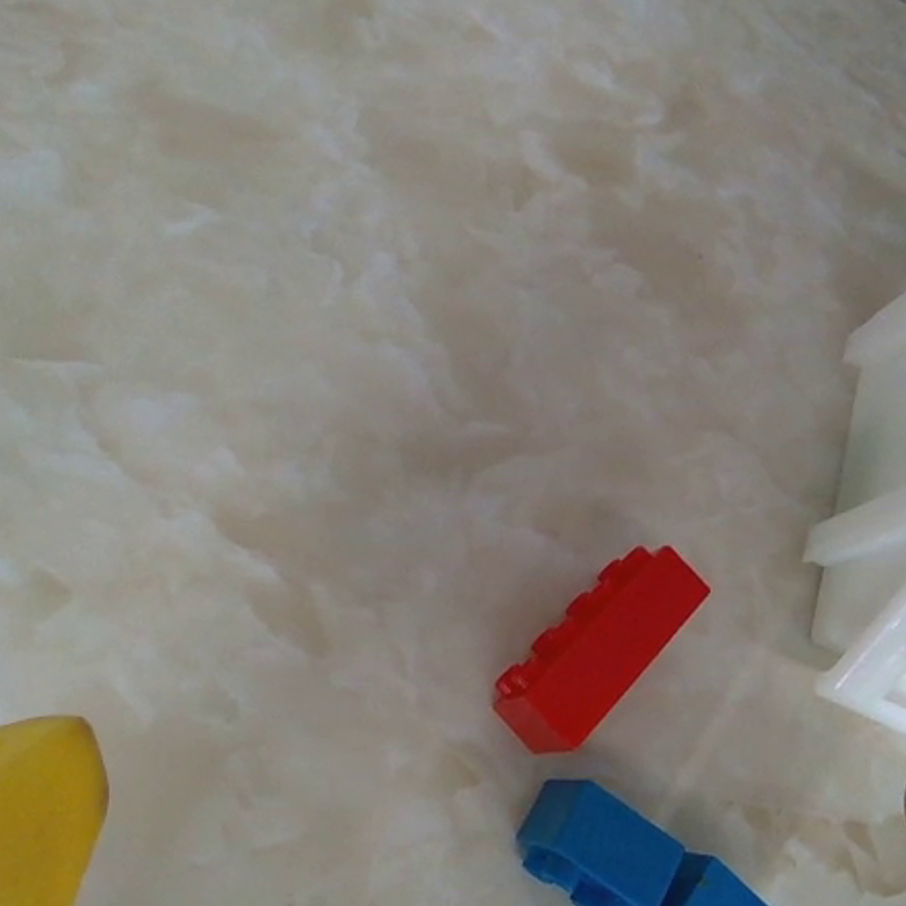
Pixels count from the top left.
(1) Along the approach axis, how far is the red lego seen at (600, 647) ahead of the jaws?
Solution: 11 centimetres
(2) Is the red lego seen at (600, 647) to the gripper's left or to its right?
Solution: right
